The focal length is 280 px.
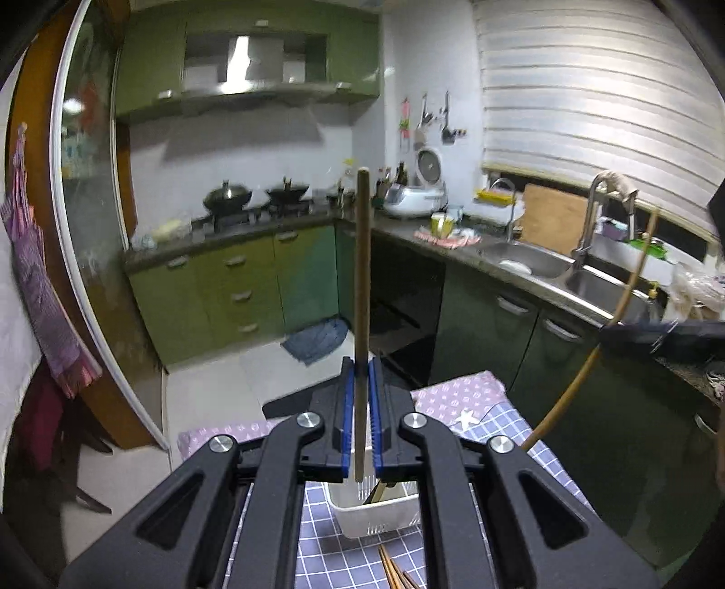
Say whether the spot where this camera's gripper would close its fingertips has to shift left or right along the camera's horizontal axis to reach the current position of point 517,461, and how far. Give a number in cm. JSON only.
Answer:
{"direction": "right", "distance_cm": 4.3}

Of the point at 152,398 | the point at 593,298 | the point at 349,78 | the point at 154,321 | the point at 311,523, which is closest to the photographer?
the point at 311,523

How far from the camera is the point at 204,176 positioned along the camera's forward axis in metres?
1.589

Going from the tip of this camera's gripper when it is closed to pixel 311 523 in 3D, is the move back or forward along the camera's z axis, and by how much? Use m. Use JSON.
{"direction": "forward", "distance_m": 0.155}

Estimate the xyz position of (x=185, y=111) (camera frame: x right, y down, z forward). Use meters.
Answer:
(-1.104, -1.184, 1.213)

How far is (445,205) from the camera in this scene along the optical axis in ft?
5.026

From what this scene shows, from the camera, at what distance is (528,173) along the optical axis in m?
1.128

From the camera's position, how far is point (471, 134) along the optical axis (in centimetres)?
129.9

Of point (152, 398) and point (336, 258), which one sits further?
point (336, 258)

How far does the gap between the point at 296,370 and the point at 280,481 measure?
166.0 cm

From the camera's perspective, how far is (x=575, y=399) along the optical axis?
0.624m

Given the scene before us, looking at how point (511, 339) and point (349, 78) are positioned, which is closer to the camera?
point (511, 339)

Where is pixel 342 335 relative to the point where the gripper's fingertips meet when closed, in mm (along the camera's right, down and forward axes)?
(-118, 226, 1788)

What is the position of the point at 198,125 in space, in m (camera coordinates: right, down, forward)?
(-1.101, -1.180, 1.403)

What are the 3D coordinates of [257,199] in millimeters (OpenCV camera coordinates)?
(-749, -728, 1867)

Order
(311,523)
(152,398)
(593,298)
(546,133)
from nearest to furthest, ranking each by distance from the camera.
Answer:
(311,523)
(593,298)
(546,133)
(152,398)

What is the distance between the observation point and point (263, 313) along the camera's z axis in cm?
169.6

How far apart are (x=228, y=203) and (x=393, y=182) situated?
3.611ft

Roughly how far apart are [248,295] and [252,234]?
373mm

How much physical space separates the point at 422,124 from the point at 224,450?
1921 mm

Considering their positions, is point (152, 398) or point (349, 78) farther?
point (349, 78)

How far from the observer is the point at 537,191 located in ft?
3.556

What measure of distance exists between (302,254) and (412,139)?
106.9cm

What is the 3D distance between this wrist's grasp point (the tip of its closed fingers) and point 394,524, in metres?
0.263

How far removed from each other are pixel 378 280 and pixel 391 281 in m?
0.118

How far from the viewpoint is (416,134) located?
1594 millimetres

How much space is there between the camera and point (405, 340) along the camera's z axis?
54.86 inches
